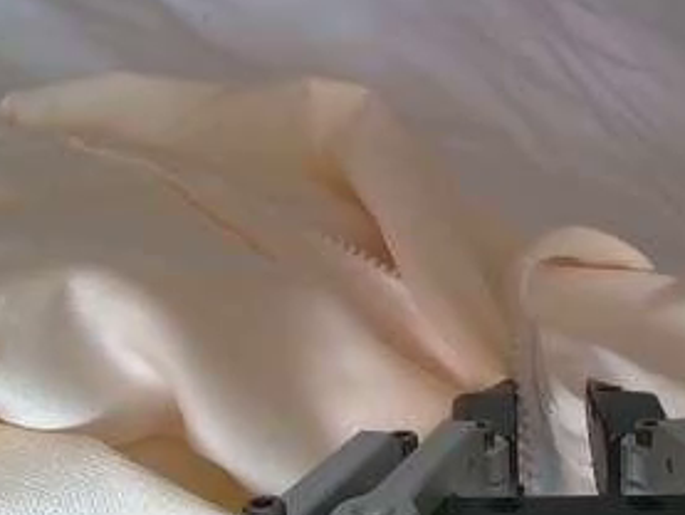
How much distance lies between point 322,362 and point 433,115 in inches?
10.19

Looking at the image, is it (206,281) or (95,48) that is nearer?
(206,281)

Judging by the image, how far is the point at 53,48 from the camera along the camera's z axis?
35.2 centimetres

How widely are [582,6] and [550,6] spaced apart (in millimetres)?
42

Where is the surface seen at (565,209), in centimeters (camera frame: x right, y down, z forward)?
(11.2, -2.4, 48.0)

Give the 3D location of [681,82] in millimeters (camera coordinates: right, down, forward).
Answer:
(252, -130, 694)

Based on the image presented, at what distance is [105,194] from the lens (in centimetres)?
24.0

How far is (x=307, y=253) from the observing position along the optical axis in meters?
0.274

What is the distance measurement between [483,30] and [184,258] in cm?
37.9

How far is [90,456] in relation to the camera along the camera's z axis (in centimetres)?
18.4

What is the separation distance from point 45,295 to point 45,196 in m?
0.049

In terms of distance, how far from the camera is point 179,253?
22.1cm

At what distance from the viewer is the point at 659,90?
66.5cm

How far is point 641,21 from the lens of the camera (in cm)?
74.2

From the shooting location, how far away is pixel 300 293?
24.5cm

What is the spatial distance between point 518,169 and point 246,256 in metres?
0.263

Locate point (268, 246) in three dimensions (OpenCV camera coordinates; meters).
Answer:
(-0.019, -0.003, 0.270)

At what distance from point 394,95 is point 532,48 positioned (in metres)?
0.146

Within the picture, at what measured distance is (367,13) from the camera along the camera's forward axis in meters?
0.506
